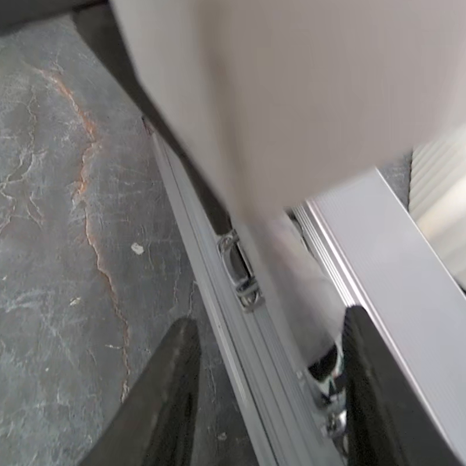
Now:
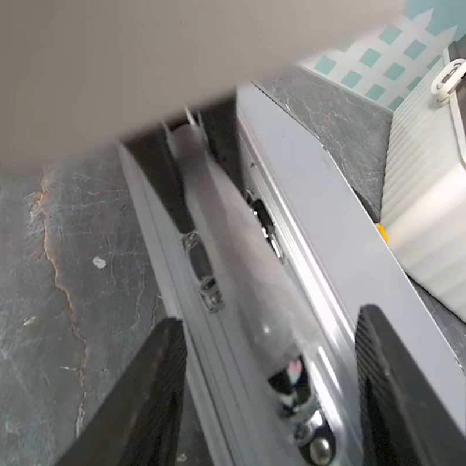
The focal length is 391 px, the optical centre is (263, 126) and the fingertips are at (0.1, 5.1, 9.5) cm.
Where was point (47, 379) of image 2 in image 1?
[94, 356]
